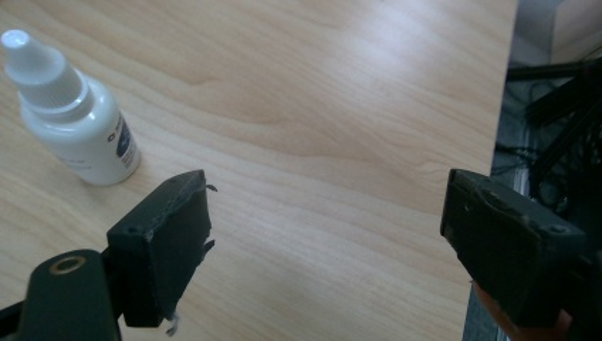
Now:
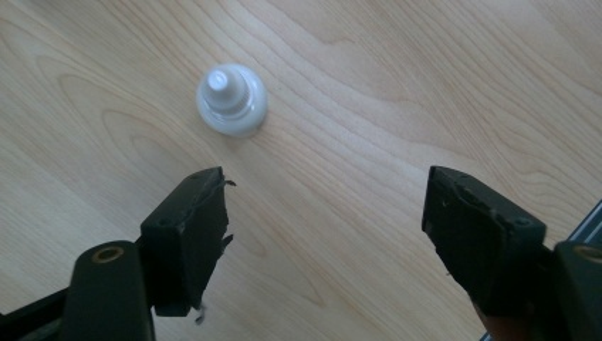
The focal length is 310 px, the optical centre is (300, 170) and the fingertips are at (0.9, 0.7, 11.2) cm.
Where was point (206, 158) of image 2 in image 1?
[64, 218]
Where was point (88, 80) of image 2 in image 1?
out of view
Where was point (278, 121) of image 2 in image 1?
[155, 161]
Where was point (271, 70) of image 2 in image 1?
[141, 114]
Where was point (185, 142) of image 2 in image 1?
[33, 205]
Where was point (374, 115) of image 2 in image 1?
[259, 138]
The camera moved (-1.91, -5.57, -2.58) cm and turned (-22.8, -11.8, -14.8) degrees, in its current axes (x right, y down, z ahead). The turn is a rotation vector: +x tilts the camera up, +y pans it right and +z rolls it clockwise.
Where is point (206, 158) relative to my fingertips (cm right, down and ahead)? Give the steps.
Match in image 1: (64, 218)
Lens distortion: small
With the camera's turn undone = (64, 218) rotated by (22.8, 11.8, 14.8) degrees = (154, 45)
Parallax in y = 45 − 158 = -113 px
Pixels from centre = 45 − 170 = -125 px
Depth = (focal length × move down − pixels from centre × move ahead) / parallax = (310 × (-5.57) − (-125) × (-2.58)) / (-113) = (-1726.7 − 322.5) / (-113) = -2049.2 / (-113) = 18.1 cm
Right of the camera = (x − centre x) × depth / focal length = (206 − 300) × 18.1 / 310 = -5.5 cm
Down from the camera = (y − centre y) × depth / focal length = (158 − 170) × 18.1 / 310 = -0.7 cm
Offset = (right, down, depth) − fingertips = (-5.5, -0.7, 18.1) − (0.9, 0.7, 11.2) = (-6.4, -1.4, 6.9) cm
Is that point where the fingertips would close? no
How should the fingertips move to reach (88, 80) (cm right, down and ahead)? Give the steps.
Match in image 1: out of view, so can't triangulate
Depth by eye ≈ 17.2 cm
Right of the camera = (x − centre x) × depth / focal length = (88 − 300) × 17.2 / 310 = -11.8 cm
Down from the camera = (y − centre y) × depth / focal length = (80 − 170) × 17.2 / 310 = -5.0 cm
Offset = (right, down, depth) − fingertips = (-11.8, -5.0, 17.2) − (0.9, 0.7, 11.2) = (-12.7, -5.7, 6.0) cm
Is that point where the fingertips would close? no
